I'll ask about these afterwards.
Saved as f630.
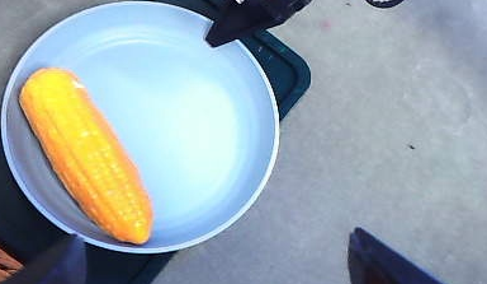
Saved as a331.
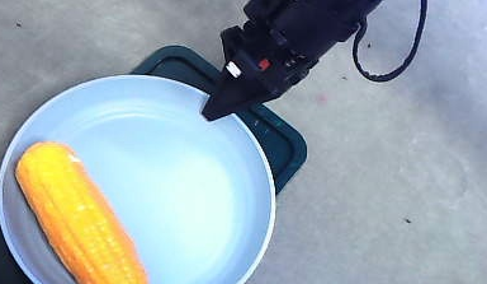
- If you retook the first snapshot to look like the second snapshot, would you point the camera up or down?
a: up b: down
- a
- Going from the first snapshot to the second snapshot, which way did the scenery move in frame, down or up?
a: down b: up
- a
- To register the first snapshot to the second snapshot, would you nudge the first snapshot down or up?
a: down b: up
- a
